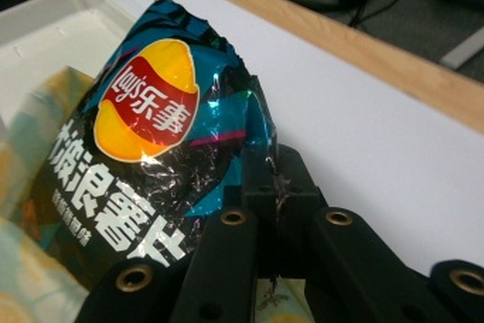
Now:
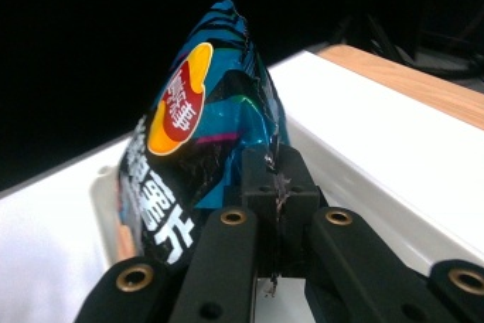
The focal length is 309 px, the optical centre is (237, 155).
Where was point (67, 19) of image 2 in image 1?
out of view
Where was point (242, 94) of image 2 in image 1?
moved
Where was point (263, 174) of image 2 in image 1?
on the gripper
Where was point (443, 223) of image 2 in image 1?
hidden
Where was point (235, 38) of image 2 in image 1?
moved
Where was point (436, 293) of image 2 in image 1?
on the gripper
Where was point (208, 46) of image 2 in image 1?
moved
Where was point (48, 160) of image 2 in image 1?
out of view
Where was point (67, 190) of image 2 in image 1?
out of view
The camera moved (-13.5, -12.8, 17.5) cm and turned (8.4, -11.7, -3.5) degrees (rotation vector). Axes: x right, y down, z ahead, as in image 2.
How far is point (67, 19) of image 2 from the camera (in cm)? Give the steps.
Match in image 1: out of view, so can't triangulate
Depth ≈ 93.1 cm
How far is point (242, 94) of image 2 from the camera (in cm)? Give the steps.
Match in image 1: it moved, so can't triangulate
Depth ≈ 12.2 cm
